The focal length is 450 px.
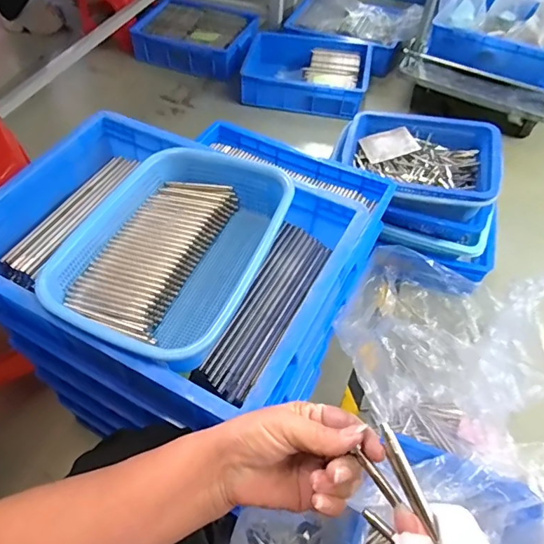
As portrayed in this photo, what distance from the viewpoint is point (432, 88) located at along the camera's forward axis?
56.96 inches

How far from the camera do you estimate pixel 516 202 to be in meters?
1.30

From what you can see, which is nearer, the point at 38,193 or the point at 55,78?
the point at 38,193

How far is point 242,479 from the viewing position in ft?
1.08

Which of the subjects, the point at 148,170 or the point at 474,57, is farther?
the point at 474,57

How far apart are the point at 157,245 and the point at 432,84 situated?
1210 mm

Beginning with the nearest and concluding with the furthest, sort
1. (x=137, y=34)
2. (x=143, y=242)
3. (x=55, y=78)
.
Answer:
(x=143, y=242), (x=55, y=78), (x=137, y=34)

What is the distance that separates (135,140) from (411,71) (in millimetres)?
1087

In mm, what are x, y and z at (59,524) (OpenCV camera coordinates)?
(-153, 181, 306)

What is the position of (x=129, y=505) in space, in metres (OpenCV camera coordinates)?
(-0.103, 0.169, 0.314)

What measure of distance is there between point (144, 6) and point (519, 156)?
1.38 metres

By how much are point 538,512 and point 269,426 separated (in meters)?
0.53

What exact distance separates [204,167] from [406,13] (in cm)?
135.4

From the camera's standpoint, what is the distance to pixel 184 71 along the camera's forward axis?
1.59m

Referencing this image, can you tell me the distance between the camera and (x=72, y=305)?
46.2cm

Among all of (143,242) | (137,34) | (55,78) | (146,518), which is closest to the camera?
(146,518)

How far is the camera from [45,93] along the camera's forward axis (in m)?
1.36

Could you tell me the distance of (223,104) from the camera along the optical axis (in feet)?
5.01

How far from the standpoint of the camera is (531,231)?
122.5cm

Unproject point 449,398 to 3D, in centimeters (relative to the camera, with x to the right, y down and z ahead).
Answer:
(33.8, 24.4, 89.7)

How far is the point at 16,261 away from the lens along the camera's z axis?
53.4cm

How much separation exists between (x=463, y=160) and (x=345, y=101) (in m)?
0.54
